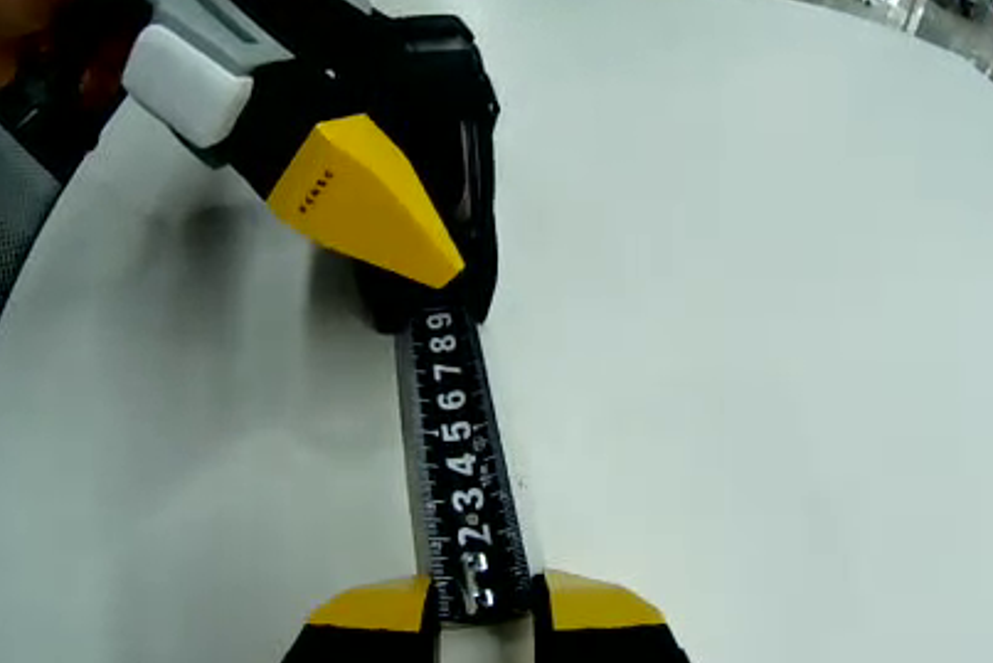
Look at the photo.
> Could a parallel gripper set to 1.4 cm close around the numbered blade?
no
